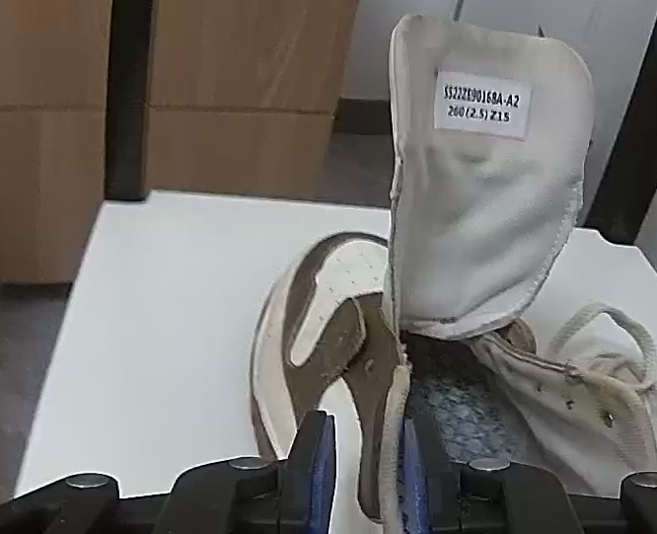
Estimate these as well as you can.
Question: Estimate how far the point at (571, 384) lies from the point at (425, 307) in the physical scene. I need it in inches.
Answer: Approximately 2.3 in.

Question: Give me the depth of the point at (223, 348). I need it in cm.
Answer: Somewhere near 33.8 cm.

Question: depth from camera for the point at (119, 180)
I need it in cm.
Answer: Looks like 40.4 cm.

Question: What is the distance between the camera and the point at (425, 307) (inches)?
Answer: 9.3 in or so.

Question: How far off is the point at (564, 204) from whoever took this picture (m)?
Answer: Roughly 0.235 m.

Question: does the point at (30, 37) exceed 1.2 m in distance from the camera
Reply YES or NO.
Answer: NO.

